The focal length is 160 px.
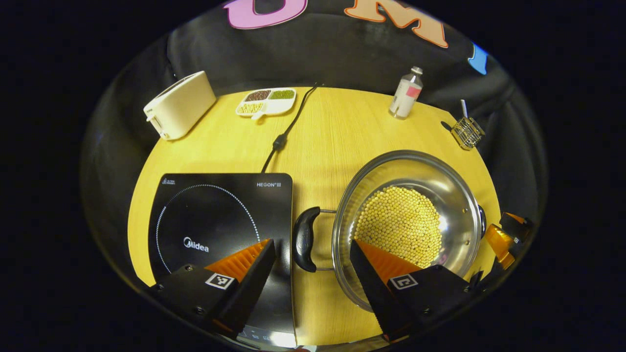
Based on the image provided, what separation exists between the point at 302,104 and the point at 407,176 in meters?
0.32

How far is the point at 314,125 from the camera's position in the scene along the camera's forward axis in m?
0.34

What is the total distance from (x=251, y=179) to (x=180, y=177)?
146 millimetres

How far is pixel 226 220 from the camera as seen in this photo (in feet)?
0.59

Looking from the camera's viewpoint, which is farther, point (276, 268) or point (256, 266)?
point (276, 268)

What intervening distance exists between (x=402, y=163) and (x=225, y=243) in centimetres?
28.9

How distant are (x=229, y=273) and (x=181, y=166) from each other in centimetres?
33.2

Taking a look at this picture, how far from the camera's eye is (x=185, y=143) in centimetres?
30.9

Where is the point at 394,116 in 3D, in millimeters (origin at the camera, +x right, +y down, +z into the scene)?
(234, -201, 372)

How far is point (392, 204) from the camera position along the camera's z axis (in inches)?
9.34

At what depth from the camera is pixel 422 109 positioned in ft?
1.41

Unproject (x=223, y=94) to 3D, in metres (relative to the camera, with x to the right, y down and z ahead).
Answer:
(-0.355, -0.378, 0.466)

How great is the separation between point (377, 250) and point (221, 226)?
19.1 centimetres

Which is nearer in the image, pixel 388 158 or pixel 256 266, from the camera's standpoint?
pixel 256 266

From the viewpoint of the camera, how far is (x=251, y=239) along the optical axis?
172mm

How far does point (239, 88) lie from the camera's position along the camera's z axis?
449 millimetres

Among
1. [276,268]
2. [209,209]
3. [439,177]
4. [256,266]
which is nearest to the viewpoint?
[256,266]

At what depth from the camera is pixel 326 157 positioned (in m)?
0.29

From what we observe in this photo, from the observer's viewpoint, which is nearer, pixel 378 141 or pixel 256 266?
pixel 256 266

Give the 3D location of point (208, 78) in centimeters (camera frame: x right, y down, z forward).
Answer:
(-39.6, -42.5, 37.4)

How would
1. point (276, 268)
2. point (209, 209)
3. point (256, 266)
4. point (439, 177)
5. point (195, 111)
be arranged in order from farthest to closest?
1. point (195, 111)
2. point (439, 177)
3. point (209, 209)
4. point (276, 268)
5. point (256, 266)

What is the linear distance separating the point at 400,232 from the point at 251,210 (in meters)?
0.23

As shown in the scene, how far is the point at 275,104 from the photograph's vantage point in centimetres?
36.0
